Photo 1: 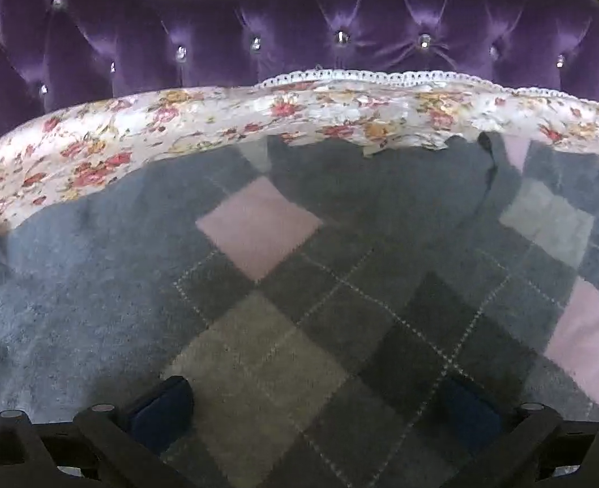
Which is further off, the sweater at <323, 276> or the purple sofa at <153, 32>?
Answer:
The purple sofa
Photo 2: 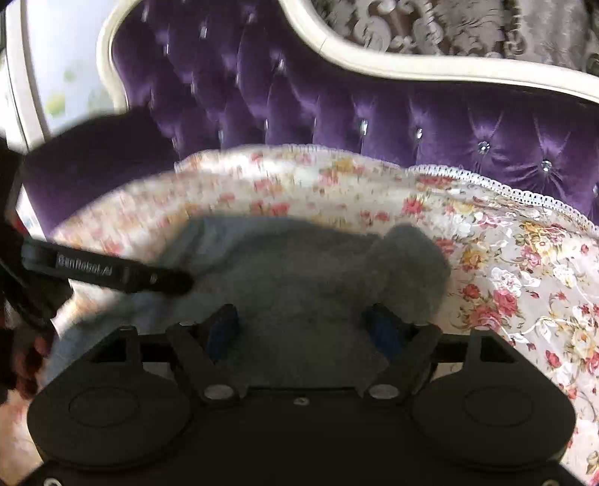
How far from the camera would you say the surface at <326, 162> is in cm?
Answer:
Around 34.5 centimetres
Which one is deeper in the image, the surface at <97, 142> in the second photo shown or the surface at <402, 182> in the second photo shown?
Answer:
The surface at <97, 142> in the second photo shown
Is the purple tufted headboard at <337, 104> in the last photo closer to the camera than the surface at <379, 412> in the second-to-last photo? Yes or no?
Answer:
No
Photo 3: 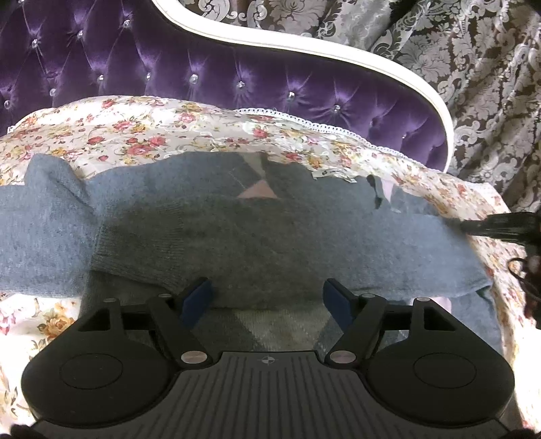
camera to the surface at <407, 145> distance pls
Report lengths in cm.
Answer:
Around 48.4 centimetres
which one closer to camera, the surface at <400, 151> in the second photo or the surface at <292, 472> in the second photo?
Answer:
The surface at <292, 472> in the second photo
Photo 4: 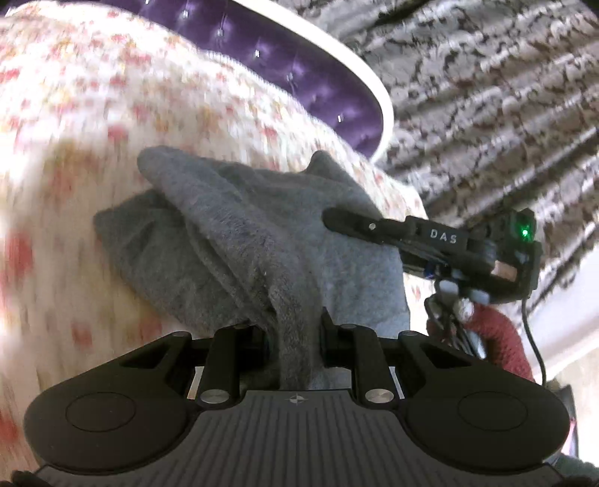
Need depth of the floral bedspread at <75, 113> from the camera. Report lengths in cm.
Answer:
Around 16.3 centimetres
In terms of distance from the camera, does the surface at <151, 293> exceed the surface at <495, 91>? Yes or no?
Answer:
No
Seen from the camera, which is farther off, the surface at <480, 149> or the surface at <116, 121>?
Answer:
The surface at <480, 149>
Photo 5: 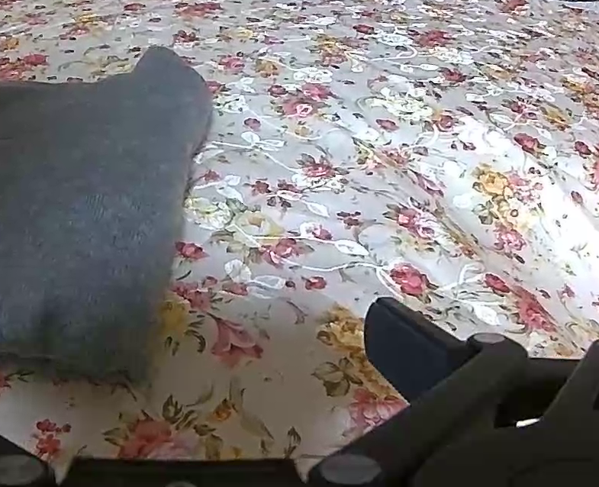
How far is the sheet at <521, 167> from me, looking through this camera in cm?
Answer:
Around 37.8 centimetres
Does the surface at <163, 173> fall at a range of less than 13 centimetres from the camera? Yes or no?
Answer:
No
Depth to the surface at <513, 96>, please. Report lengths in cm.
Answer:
Around 43.9 centimetres
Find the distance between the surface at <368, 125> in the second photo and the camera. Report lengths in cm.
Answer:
Around 38.6 centimetres
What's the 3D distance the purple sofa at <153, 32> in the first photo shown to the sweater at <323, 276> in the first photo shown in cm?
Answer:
Around 40.4 centimetres
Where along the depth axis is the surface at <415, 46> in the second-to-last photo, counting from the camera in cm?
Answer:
Around 51.2 centimetres
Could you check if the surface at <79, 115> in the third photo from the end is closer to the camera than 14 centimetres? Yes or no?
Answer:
No
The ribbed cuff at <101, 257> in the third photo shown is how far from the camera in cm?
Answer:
Around 13.2 centimetres
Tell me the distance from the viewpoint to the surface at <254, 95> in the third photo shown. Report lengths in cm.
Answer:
Around 41.4 centimetres
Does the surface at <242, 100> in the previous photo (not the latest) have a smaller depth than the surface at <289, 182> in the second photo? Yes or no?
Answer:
No
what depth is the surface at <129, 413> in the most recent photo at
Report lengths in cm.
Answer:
Around 19.5 centimetres
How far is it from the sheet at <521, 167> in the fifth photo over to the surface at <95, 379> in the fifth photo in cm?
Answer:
Around 30.8 centimetres
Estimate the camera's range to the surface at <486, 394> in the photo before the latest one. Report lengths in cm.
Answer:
Around 5.1 centimetres
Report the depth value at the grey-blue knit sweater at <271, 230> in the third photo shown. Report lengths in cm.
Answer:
Around 19.5 centimetres
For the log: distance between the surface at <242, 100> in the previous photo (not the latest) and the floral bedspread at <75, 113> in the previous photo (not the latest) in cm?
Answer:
Around 28.2 centimetres
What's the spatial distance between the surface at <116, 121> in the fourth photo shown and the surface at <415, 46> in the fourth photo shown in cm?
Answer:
Around 68.3 centimetres
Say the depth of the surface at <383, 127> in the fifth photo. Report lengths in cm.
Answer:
Around 38.7 centimetres
